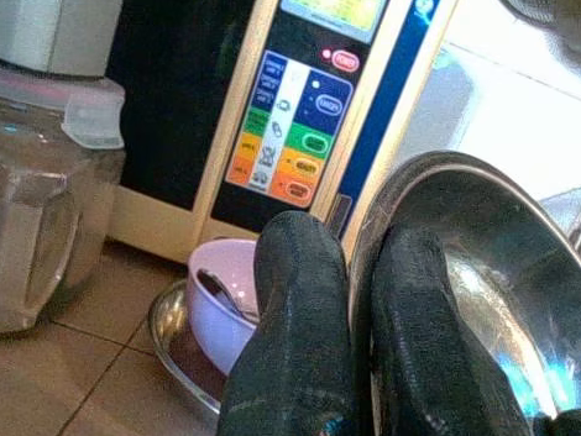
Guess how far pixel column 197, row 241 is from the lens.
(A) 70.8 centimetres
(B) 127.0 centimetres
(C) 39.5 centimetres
C
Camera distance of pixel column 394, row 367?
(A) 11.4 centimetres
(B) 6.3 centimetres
B
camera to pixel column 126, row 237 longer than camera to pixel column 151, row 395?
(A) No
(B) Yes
B
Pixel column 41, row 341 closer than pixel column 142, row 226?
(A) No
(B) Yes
B
